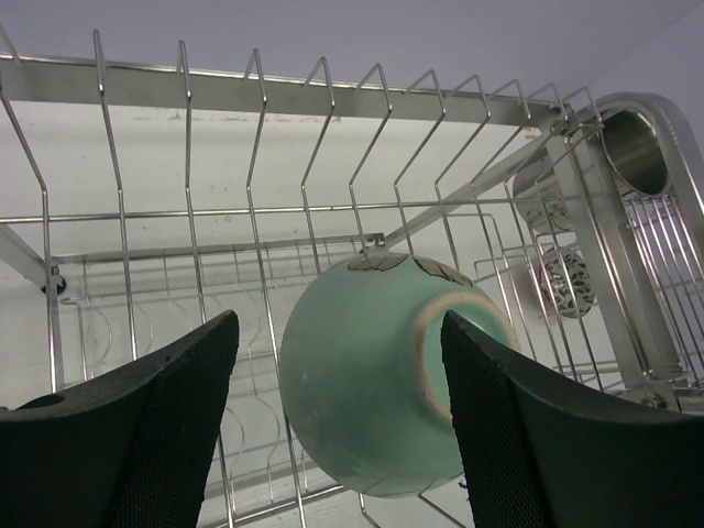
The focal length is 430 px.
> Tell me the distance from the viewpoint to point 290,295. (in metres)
0.558 m
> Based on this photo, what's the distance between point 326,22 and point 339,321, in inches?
18.3 in
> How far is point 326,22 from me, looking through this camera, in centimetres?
51.1 cm
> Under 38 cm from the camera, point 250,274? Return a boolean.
false
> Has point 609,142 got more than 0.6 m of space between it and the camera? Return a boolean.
false
